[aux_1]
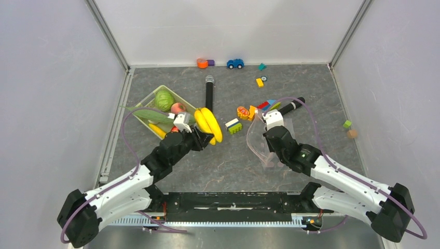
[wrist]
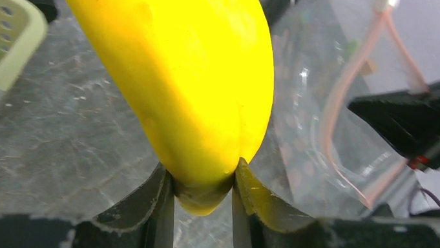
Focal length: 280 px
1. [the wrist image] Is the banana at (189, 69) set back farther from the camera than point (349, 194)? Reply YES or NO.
NO.
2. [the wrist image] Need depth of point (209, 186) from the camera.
About 12 cm from the camera.
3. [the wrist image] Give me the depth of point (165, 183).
It's 10 cm away.
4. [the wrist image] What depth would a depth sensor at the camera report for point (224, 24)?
Its depth is about 10 cm.
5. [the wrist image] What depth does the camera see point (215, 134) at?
10 cm or so.
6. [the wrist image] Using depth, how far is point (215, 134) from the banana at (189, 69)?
I get 3 cm.
